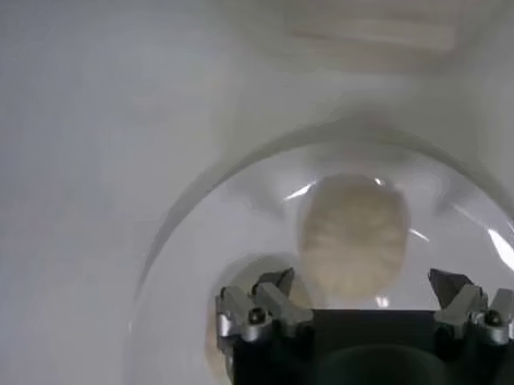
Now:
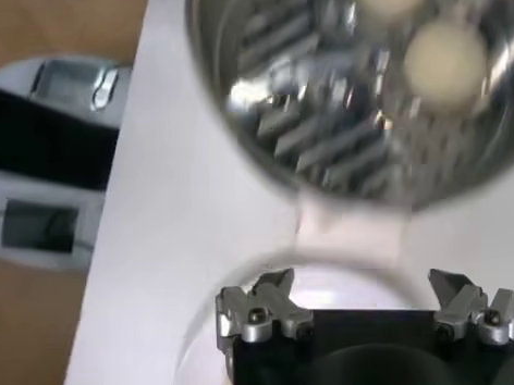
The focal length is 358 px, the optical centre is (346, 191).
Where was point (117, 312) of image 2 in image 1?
[16, 287]
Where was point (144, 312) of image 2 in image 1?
[61, 282]
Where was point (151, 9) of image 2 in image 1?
out of view
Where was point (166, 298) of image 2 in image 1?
[94, 256]
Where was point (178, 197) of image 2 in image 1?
[91, 96]
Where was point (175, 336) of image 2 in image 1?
[118, 312]
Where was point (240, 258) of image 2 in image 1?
[203, 180]
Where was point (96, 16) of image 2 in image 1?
out of view
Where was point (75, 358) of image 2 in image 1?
out of view
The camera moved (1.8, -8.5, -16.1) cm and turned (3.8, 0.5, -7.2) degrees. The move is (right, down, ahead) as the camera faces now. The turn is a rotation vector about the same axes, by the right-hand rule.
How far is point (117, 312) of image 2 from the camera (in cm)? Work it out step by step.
In image 1: (16, 287)
Lens distortion: small
Without the rotation = (16, 287) rotated by (-3.8, -0.5, 7.2) degrees = (-7, 270)
Parallax in x = -7 - 117 = -124 px
Pixels from centre = -7 - 346 = -353 px
Depth = (focal length * move right - pixels from centre * move ahead) / parallax = (358 * 1.8 - (-353) * (-16.1)) / (-124) = (644.4 - 5683.3) / (-124) = -5038.9 / (-124) = 40.6 cm
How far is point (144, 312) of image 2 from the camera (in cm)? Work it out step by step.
In image 1: (61, 282)
Lens distortion: small
Without the rotation = (61, 282) rotated by (-3.8, -0.5, 7.2) degrees = (40, 271)
Parallax in x = 40 - 144 = -104 px
Pixels from centre = 40 - 346 = -306 px
Depth = (focal length * move right - pixels from centre * move ahead) / parallax = (358 * 1.8 - (-306) * (-16.1)) / (-104) = (644.4 - 4926.6) / (-104) = -4282.2 / (-104) = 41.2 cm
